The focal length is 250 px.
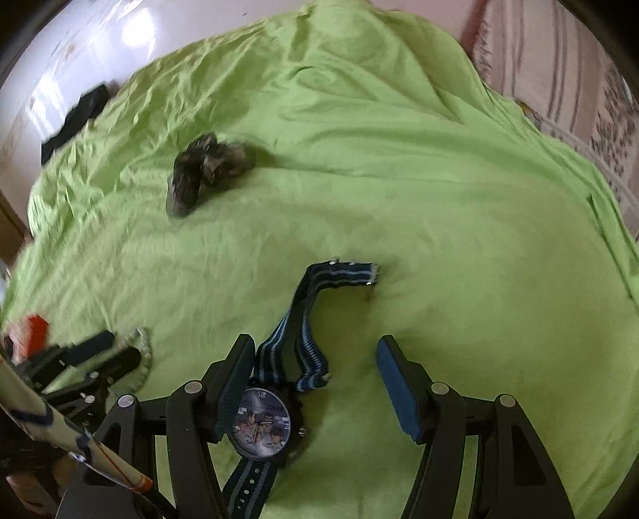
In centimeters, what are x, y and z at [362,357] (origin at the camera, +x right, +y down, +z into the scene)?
(2.3, 3.9, 11.3)

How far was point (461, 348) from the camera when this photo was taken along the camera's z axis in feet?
0.329

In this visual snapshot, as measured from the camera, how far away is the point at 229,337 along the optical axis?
136 mm

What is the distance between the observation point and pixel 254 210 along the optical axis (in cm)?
19.4

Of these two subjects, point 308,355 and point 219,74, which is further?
point 219,74

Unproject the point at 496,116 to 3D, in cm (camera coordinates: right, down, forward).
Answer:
(21.6, -19.1, 18.5)

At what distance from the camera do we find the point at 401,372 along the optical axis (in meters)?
0.083

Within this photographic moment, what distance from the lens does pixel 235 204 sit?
0.208 m

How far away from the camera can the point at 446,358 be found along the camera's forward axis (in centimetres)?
10.0

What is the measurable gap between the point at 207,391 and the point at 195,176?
0.672 feet

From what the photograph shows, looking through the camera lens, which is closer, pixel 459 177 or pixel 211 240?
pixel 459 177

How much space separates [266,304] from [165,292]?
9.4cm

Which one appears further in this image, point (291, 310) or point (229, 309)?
point (229, 309)

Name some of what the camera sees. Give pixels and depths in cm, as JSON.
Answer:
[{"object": "striped-strap watch", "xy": [262, 427], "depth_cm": 9.6}]

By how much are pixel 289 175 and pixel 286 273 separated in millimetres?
102

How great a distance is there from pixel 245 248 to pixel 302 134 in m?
0.123

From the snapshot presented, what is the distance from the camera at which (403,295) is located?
12.6 cm

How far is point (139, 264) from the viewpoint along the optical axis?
0.197 metres
